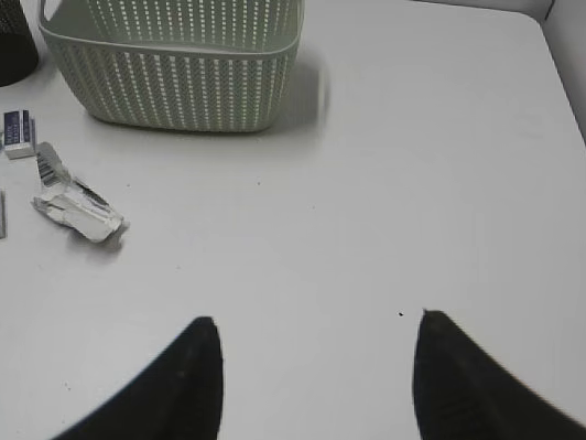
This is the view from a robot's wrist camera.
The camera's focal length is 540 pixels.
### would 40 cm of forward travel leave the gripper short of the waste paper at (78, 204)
no

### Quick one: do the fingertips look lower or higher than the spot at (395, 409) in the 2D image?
higher

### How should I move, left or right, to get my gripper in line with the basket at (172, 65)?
left

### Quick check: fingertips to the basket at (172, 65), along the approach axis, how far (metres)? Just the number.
0.336

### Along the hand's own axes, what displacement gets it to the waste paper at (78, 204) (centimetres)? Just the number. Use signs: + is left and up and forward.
(17.6, -6.8, 28.8)

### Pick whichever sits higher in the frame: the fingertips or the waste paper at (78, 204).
the waste paper at (78, 204)

